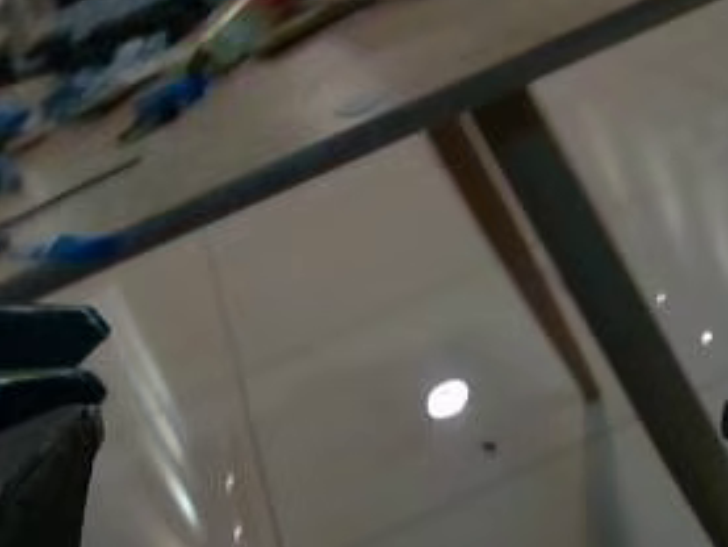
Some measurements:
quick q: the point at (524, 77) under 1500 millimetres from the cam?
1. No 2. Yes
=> 2
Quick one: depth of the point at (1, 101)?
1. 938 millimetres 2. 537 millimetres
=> 1
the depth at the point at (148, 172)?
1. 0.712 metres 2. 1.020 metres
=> 1
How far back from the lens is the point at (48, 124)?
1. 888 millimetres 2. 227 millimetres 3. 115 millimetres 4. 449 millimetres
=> 1
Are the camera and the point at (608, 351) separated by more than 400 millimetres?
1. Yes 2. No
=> 1
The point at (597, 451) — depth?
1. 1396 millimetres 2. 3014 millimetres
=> 1
